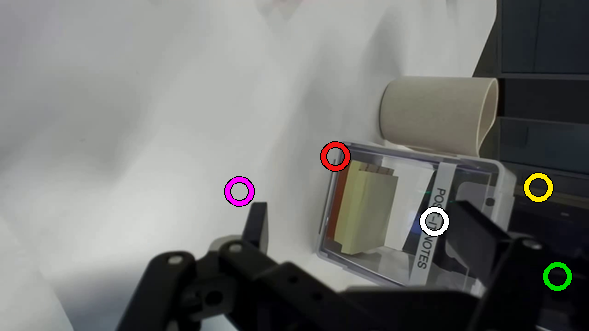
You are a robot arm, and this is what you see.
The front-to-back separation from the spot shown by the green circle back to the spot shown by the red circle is 21.1 cm.
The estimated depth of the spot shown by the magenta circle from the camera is 23.1 cm.
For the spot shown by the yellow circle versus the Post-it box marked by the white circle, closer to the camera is the Post-it box marked by the white circle.
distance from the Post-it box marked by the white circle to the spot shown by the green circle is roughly 14.8 cm
